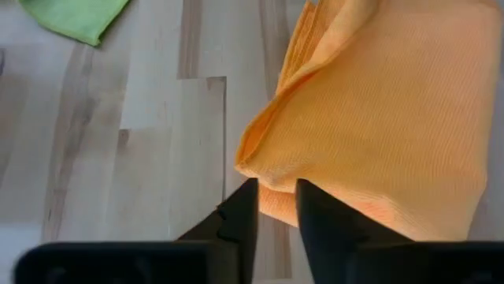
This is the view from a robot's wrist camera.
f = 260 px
Is the claim 'the yellow microfiber towel at pixel <372, 125> is not on the left side of the photo' correct? -> yes
Viewed in portrait after an anticlockwise quarter-turn, does the green towel at pixel <79, 19> lie toward the top or bottom? -> bottom
With pixel x increasing to the right, is the green towel at pixel <79, 19>'s x-coordinate minus the image centre's x positive or negative? -> negative
